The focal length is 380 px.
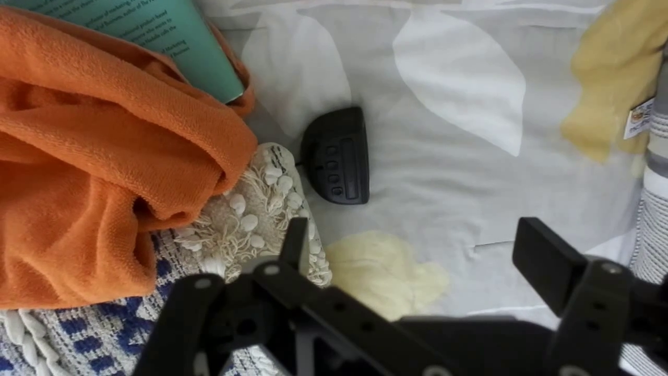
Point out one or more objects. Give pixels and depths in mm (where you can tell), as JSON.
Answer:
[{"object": "striped cushion", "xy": [655, 219]}, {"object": "white tag", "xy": [639, 119], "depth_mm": 432}, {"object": "green book", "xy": [193, 62], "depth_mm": 298}, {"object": "long narrow strip", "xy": [349, 168], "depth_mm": 373}, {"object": "tasselled pillow", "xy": [245, 230], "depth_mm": 321}]

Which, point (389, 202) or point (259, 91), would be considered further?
point (389, 202)

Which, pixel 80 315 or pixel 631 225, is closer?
pixel 80 315

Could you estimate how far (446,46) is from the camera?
35.6 cm

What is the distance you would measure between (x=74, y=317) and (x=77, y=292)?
0.074 m

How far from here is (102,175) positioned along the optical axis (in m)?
0.248

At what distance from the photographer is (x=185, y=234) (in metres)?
0.310

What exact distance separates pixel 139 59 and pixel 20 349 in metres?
0.253

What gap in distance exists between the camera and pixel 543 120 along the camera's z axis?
0.415 metres

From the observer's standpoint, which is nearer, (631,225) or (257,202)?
(257,202)

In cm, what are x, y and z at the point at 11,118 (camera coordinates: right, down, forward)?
(-20.7, -4.5, 24.4)

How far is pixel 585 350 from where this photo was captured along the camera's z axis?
75 mm

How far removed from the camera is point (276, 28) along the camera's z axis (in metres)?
0.324

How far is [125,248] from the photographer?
242 millimetres

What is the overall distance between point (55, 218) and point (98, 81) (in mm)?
100

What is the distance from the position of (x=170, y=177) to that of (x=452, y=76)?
0.893ft

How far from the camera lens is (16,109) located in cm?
27.7

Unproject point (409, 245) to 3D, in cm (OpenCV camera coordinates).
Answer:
(9.1, 7.0, 48.1)
